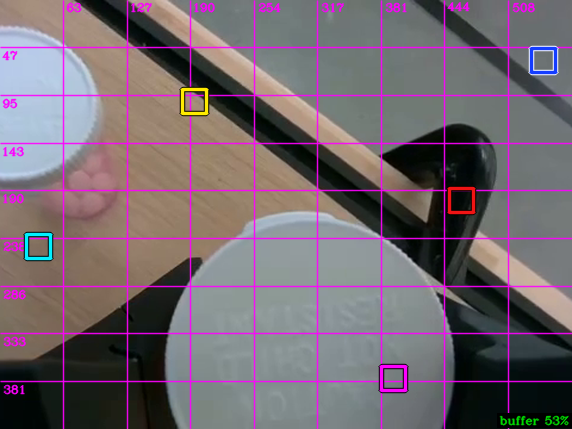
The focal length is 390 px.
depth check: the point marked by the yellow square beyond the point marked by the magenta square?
Yes.

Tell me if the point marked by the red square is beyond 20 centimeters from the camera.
No.

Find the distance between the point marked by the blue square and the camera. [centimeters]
Approx. 146.3 centimeters.

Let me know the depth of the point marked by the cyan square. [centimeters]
Approx. 10.7 centimeters.

